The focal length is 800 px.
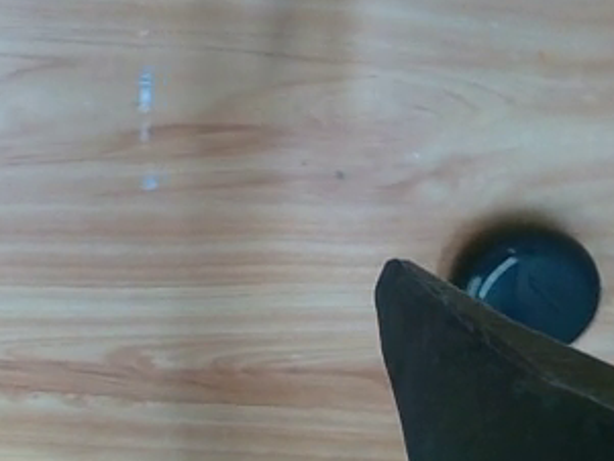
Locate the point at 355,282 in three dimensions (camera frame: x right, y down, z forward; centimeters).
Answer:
(1.6, 1.8, 29.1)

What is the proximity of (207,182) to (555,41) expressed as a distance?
12.1 cm

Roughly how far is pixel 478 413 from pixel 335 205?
6.76 inches

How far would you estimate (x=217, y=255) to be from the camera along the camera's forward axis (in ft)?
0.926

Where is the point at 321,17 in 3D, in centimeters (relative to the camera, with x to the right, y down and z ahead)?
(0.4, -6.8, 25.3)

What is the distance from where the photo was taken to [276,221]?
0.917 ft

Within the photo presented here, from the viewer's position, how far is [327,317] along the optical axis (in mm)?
296

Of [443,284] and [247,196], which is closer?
[443,284]

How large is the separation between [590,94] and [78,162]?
0.559ft

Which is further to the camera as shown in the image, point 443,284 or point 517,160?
point 517,160

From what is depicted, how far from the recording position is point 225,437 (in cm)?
31.3

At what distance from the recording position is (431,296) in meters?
0.130

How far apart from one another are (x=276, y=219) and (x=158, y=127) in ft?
0.171

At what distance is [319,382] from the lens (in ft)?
1.005

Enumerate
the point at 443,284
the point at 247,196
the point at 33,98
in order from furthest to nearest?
1. the point at 247,196
2. the point at 33,98
3. the point at 443,284

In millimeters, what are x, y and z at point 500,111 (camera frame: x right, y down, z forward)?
(62, -40, 271)

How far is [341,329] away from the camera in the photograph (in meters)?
0.298

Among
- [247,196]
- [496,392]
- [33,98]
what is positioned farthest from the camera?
[247,196]

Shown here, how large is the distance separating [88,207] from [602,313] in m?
0.187

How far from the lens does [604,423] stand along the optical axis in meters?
0.083

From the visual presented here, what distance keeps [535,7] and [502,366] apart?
7.29 inches

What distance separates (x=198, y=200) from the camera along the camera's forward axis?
27.4 cm

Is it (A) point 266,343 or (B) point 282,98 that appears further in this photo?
(A) point 266,343
